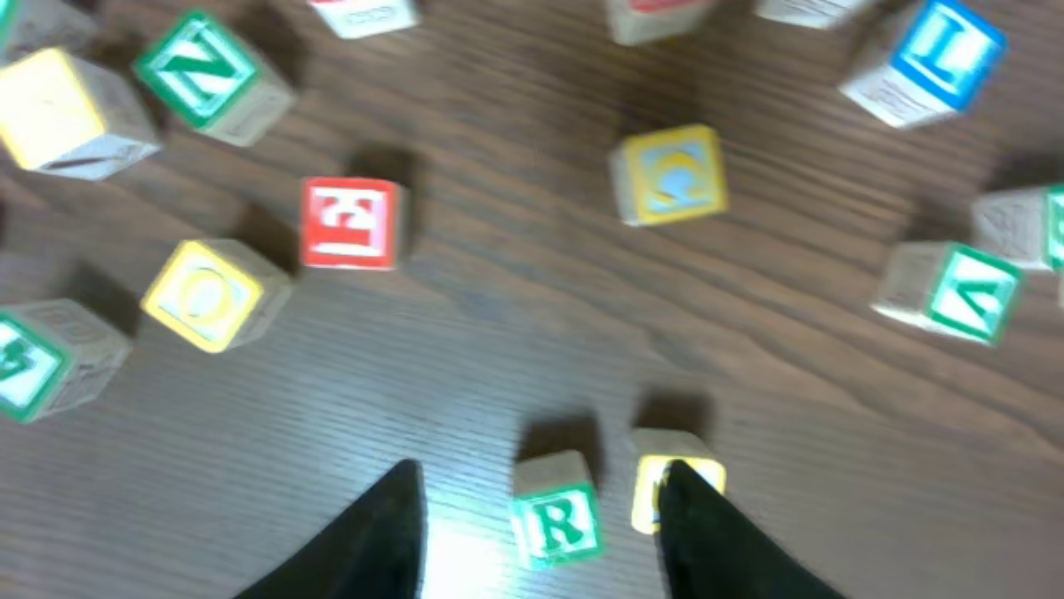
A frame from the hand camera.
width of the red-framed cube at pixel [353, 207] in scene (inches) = 1.3
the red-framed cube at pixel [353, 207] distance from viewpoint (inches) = 7.1
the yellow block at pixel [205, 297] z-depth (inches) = 7.2
